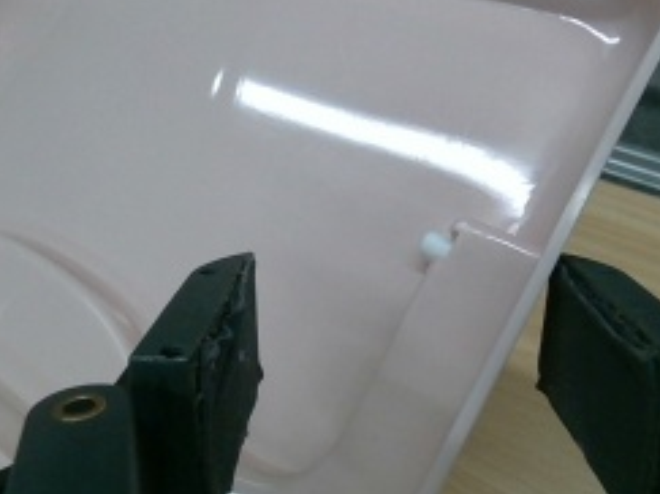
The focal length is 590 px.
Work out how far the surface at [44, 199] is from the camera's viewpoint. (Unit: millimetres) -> 177 millimetres or so.
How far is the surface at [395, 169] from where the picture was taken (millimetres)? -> Its depth is about 156 millimetres.
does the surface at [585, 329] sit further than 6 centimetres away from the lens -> Yes
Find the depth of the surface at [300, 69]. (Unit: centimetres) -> Looks like 17.4 centimetres.
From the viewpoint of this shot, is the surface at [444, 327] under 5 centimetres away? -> No
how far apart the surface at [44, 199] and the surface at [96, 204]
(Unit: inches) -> About 0.7 inches, straight-line.
